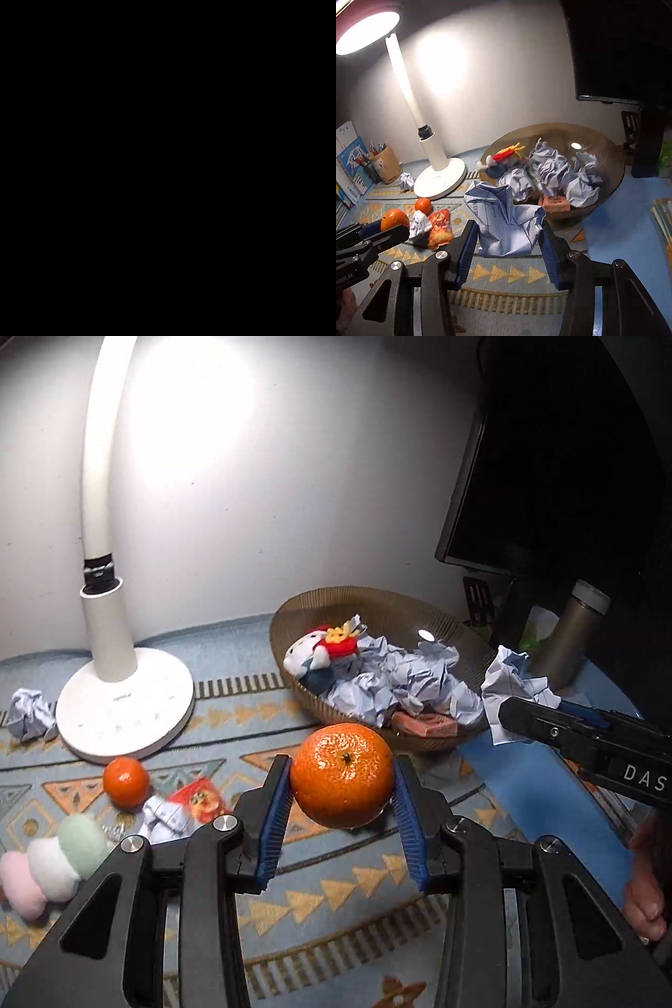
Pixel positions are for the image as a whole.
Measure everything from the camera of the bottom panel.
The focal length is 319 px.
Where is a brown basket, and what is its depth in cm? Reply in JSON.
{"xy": [313, 605], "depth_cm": 40.0}
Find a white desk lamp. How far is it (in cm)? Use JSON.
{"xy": [125, 698], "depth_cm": 26.2}
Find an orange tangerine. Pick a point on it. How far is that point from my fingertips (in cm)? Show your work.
Where the fingertips would meet: pixel (339, 764), depth ≈ 13.1 cm
Orange tangerine: pixel (341, 775), depth ≈ 9.8 cm
Forward = object depth − fingertip depth = 9.8 − 13.1 = -3.3 cm
Right of the fingertips ≈ 0.1 cm
Down from the fingertips ≈ -0.5 cm
Total distance = √(forward² + right² + down²) = √((-3.3)² + 0.1² + (-0.5)²) = 3.3 cm
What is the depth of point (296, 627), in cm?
37.8
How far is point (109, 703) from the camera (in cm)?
25.2
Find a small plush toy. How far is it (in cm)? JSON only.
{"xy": [318, 649], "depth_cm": 25.7}
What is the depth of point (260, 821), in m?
0.077
